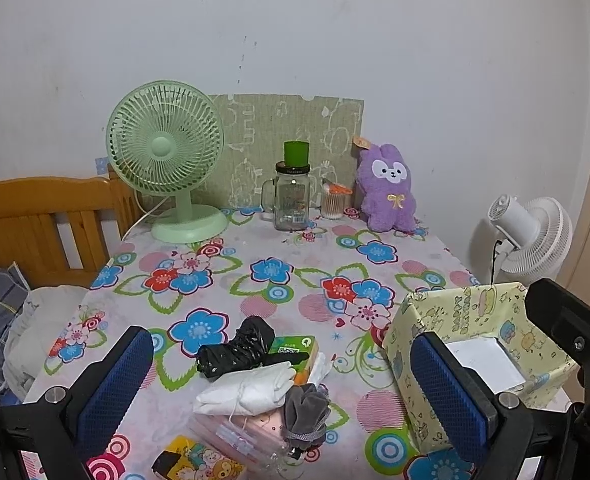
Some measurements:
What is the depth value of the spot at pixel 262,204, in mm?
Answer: Close to 789 mm.
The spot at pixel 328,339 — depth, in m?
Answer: Approximately 0.399 m.
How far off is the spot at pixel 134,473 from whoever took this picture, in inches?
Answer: Close to 8.1 in.
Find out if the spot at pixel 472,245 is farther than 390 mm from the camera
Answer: yep
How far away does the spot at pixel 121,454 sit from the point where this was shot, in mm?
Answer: Close to 220 mm.
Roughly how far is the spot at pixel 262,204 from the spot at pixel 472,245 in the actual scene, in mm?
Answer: Approximately 713 mm.
